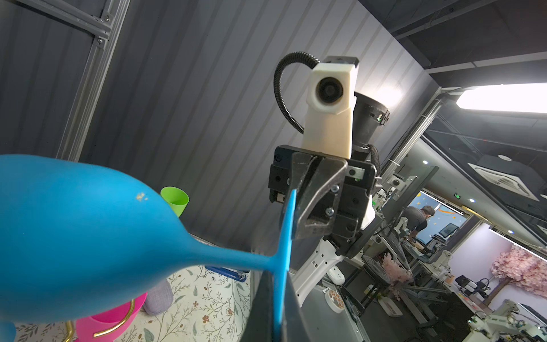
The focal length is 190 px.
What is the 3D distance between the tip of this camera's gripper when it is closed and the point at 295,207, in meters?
0.052

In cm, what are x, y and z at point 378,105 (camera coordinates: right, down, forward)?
(12.4, -7.3, 22.7)

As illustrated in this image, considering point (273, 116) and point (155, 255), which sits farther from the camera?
point (273, 116)

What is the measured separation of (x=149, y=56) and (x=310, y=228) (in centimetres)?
70.5

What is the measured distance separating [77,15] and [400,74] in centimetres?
93.7

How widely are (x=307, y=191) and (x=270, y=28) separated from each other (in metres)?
0.622

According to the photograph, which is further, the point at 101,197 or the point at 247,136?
the point at 247,136

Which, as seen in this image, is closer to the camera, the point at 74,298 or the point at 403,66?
the point at 74,298

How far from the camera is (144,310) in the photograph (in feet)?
1.484

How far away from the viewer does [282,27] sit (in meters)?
0.594

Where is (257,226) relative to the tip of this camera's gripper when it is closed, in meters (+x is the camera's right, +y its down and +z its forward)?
(-0.067, 0.167, 0.718)

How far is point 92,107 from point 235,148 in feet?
1.516

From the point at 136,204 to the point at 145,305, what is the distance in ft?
1.660

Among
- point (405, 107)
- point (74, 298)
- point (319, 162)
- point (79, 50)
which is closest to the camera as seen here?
point (74, 298)

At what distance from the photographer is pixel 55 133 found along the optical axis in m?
0.576

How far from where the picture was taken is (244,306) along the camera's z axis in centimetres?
60.8

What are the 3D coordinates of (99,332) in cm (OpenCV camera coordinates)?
(-25.3, 21.8, 27.7)

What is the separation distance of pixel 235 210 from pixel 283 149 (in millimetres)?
630

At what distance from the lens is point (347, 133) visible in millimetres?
173

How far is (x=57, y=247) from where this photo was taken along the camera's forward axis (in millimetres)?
74

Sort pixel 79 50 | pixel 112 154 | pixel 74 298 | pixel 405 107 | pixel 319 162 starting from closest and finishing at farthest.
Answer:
1. pixel 74 298
2. pixel 319 162
3. pixel 79 50
4. pixel 112 154
5. pixel 405 107

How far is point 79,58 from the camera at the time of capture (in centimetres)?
52.7

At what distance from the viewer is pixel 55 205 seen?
0.078m

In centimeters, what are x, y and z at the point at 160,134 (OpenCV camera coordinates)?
(-39.0, -11.9, 65.9)

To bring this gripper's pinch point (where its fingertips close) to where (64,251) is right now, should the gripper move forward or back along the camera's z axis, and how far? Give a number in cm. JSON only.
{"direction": "back", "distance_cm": 1.9}

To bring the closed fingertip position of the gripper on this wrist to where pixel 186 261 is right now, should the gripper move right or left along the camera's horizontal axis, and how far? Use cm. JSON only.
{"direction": "left", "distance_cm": 4.4}

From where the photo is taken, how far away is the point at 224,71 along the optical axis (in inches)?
24.33
